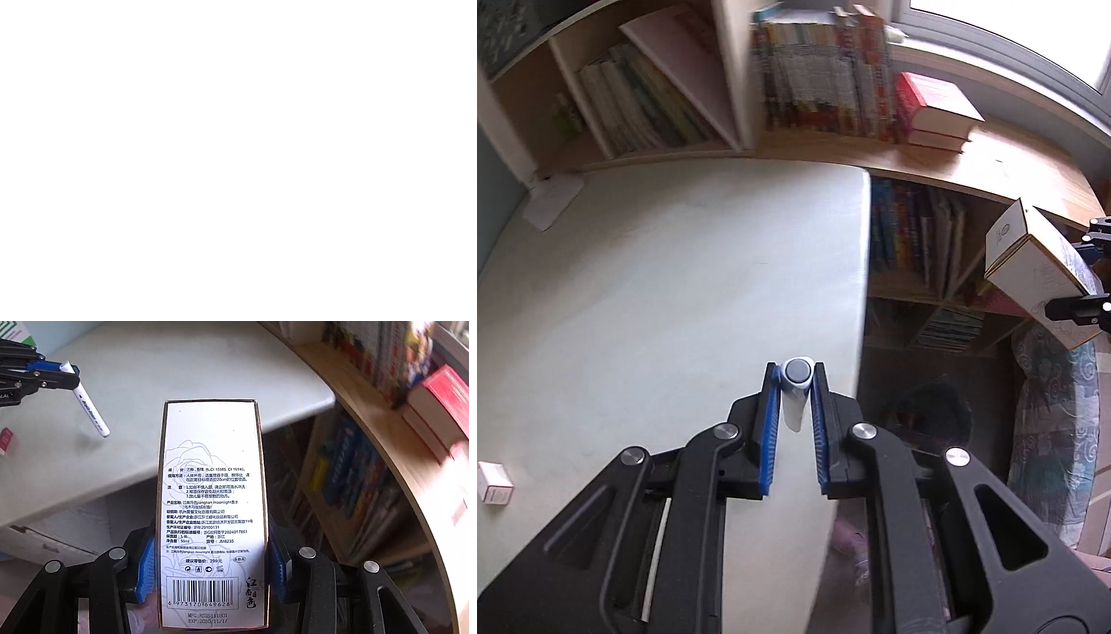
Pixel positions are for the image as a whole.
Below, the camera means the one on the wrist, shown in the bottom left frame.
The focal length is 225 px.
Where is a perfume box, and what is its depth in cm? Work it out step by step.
Position in the image: (211, 510)
Endpoints: (156, 517), (267, 515)
Size in the image = sqrt((267 - 156)^2 + (517 - 515)^2) = 111 px
Real size: about 4.6 cm
Distance from the camera = focal length * real size / size in the image = 225 * 4.6 / 111 = 9.3 cm
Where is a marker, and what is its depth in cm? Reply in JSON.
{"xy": [90, 408], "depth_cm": 23.5}
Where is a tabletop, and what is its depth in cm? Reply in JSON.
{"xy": [172, 363], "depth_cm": 38.1}
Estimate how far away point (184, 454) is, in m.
0.099
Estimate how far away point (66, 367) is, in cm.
17.4
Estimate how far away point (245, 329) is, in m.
0.411
